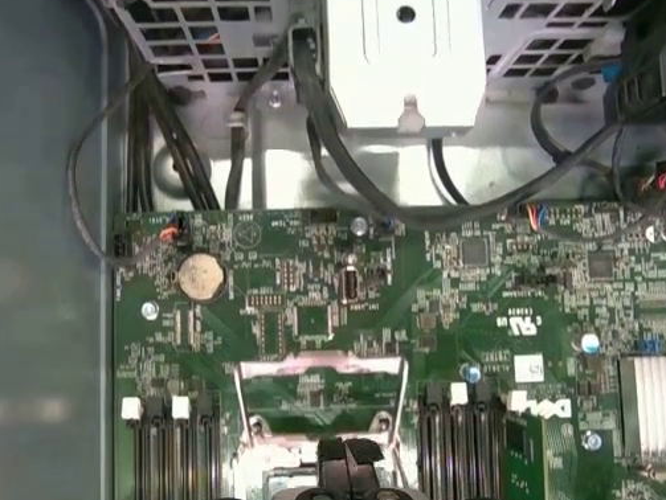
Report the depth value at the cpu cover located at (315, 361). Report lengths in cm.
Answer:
I'd say 23.2 centimeters.
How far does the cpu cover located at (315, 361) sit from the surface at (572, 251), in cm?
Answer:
Roughly 12.7 centimeters.
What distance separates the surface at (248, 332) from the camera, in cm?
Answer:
Depth: 23.1 centimeters.
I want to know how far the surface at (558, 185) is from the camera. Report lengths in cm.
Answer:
Estimated at 25.8 centimeters.
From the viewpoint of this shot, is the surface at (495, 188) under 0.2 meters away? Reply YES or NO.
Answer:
NO.
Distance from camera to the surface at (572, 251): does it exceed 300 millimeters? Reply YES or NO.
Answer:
NO.
